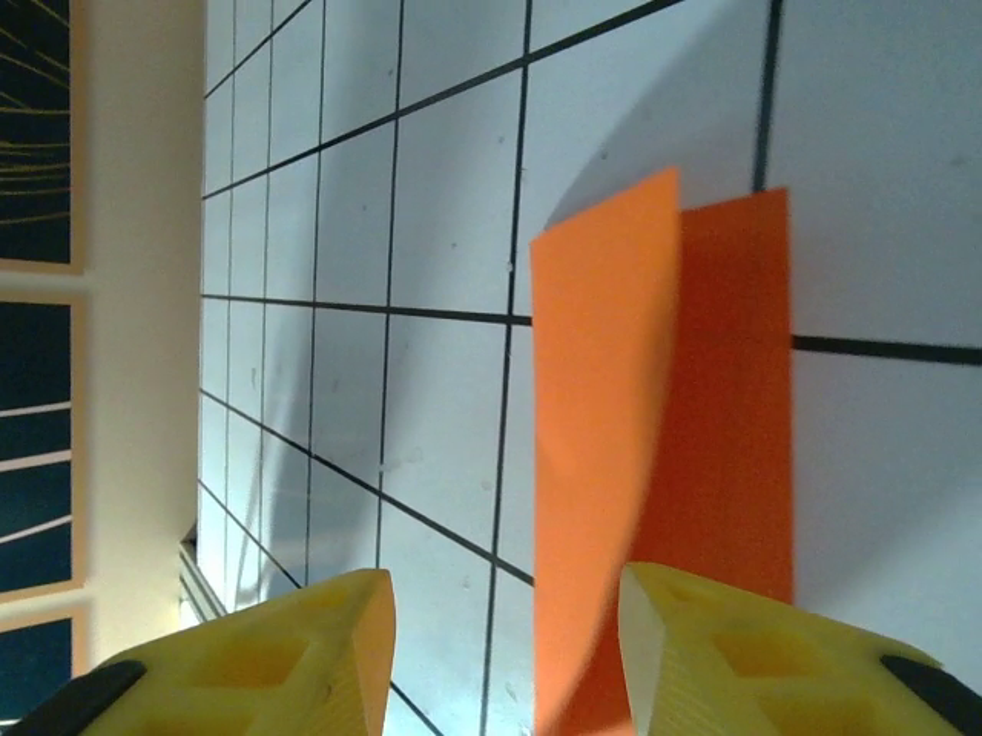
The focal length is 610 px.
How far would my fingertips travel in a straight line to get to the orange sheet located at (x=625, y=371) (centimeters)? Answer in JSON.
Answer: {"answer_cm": 11.7}
